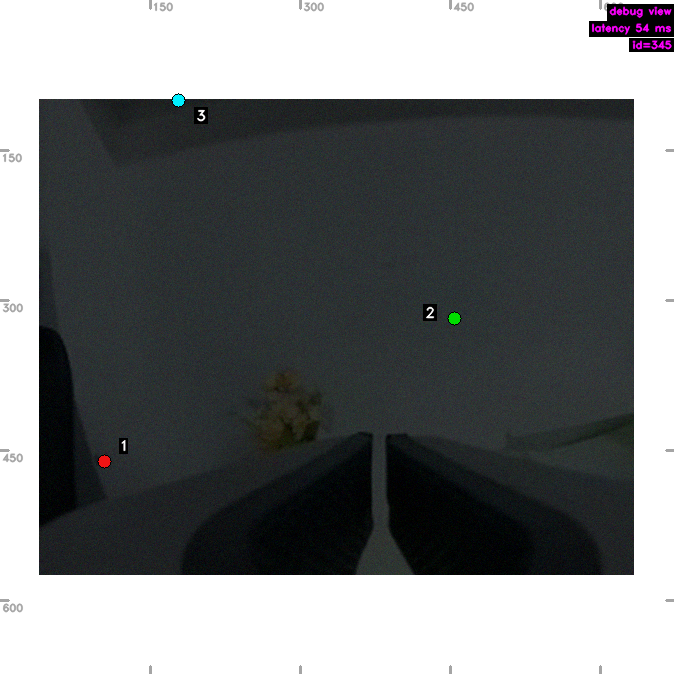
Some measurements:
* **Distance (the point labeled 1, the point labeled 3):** 29.4 inches
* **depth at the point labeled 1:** 22.9 inches
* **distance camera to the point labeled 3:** 22.3 inches
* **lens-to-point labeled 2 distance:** 24.9 inches
